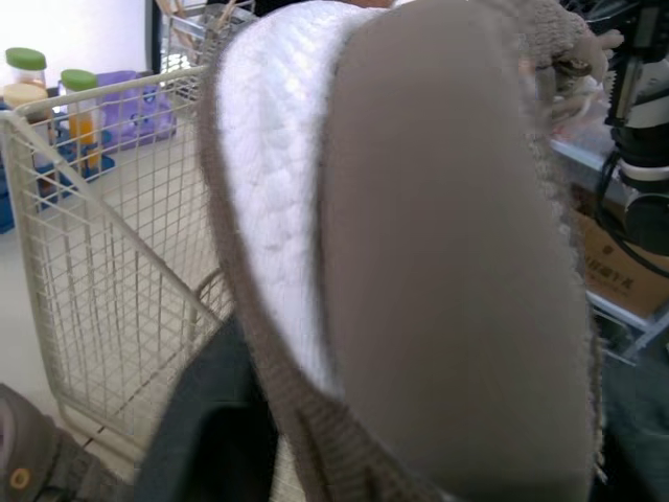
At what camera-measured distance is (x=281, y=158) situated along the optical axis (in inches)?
2.27

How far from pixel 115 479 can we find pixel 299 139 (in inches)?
9.77

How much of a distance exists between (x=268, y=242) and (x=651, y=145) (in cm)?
36.2

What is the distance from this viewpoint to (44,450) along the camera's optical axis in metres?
0.216

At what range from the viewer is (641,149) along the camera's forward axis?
0.312 m

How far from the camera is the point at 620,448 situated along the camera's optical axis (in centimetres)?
6.2

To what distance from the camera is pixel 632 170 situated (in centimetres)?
32.6

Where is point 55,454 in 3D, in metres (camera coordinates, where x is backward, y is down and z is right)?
(-0.218, 0.109, -0.150)

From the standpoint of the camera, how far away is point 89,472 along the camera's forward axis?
22.1 centimetres

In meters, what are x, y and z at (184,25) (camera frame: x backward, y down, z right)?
(-0.598, -0.333, -0.223)

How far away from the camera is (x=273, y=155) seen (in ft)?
0.189

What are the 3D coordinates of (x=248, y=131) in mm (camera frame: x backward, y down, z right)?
(-59, -17, -12)

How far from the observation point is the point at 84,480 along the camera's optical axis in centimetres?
21.7

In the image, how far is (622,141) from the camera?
1.051 feet
